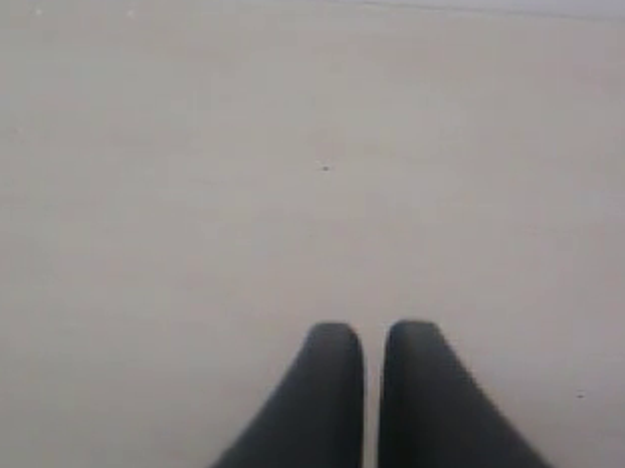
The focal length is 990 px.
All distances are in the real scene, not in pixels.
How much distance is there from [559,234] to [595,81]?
185 mm

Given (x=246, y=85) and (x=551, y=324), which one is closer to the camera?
(x=551, y=324)

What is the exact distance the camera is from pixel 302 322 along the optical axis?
42.1 cm

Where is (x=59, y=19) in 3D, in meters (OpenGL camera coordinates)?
(-0.166, 0.142, -0.658)

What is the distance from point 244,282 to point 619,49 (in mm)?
365

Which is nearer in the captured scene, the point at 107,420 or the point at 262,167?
the point at 107,420

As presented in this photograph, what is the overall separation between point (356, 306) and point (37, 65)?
11.17 inches

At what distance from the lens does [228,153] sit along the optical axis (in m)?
0.53

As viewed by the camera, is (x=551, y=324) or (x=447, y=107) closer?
(x=551, y=324)

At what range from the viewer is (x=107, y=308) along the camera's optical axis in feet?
1.39

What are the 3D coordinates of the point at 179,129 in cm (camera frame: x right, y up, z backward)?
(-7.3, 5.8, -54.8)

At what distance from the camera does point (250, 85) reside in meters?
0.60

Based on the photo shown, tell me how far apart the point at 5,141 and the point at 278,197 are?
0.491ft

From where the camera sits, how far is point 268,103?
22.82 inches

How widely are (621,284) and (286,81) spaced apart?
24.9 cm

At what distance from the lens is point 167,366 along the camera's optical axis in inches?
15.59

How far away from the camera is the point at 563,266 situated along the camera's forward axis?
18.11 inches

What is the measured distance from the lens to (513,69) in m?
0.64

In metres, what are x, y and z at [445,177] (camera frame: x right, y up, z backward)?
(0.070, 0.030, -0.520)

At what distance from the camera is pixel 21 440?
363 millimetres

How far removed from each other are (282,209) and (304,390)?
391mm
